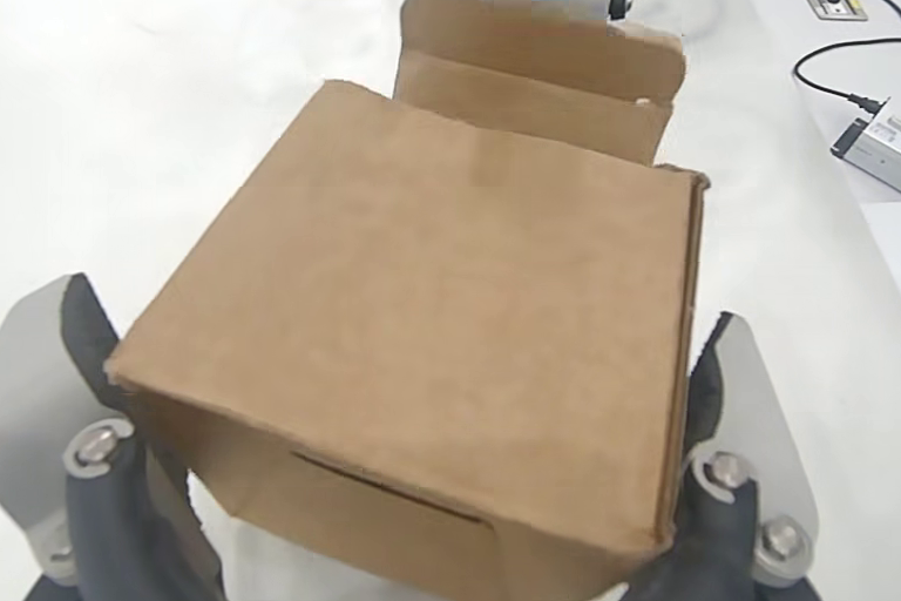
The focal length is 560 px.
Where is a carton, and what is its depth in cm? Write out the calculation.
Pixel: (459, 294)
Edge pixels: (232, 199), (684, 365)
Size in pixels = sqrt((684 - 232)**2 + (365 - 199)**2) = 482 px
Real size ~ 8.5 cm
Depth = focal length * real size / size in pixels = 560 * 8.5 / 482 = 9.9 cm
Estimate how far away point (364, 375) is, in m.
0.086
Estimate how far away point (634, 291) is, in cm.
9.7
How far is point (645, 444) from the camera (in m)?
0.083
